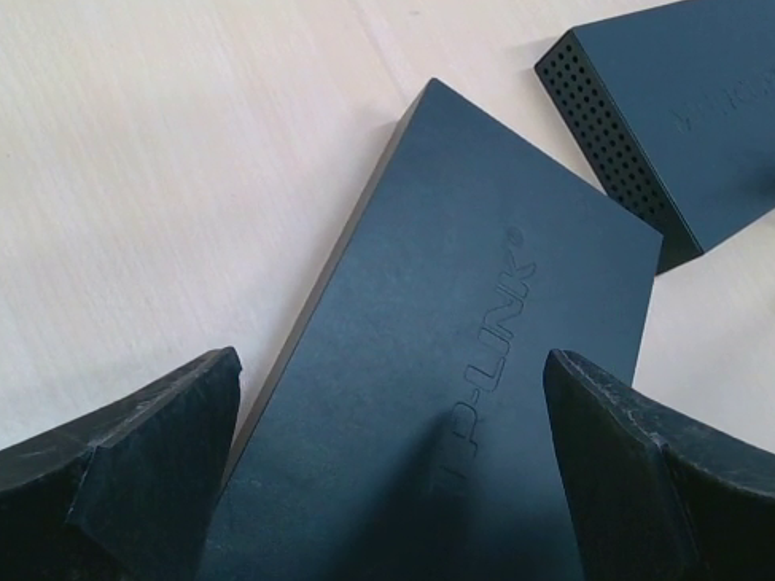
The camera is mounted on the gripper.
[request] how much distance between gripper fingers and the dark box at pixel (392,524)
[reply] 3.9 centimetres
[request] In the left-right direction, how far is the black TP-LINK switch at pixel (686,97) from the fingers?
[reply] right 11.7 centimetres
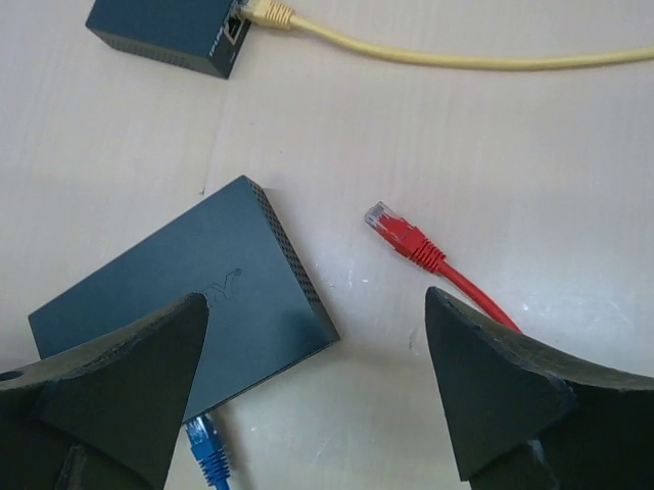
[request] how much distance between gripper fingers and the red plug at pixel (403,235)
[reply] 6.6 centimetres
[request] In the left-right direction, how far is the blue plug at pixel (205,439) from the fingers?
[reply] left 5.8 centimetres
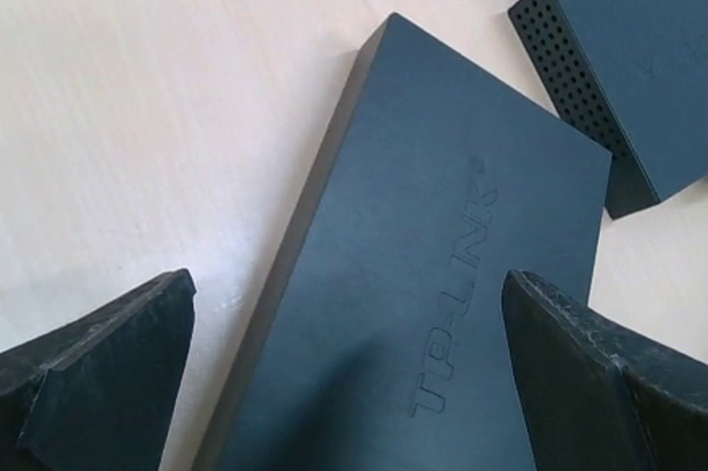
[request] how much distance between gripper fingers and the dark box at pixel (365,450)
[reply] 4.7 centimetres
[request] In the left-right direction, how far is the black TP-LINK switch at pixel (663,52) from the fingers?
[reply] right 13.3 centimetres
